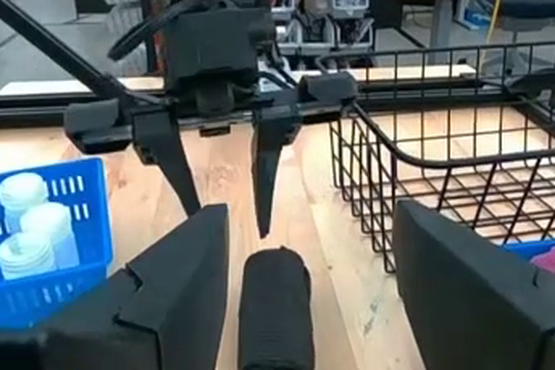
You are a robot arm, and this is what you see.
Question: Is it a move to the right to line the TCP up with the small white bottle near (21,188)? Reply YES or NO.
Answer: NO.

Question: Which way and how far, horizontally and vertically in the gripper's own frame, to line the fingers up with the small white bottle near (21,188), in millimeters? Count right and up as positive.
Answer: -192, -123

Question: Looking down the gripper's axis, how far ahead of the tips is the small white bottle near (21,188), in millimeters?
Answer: 258

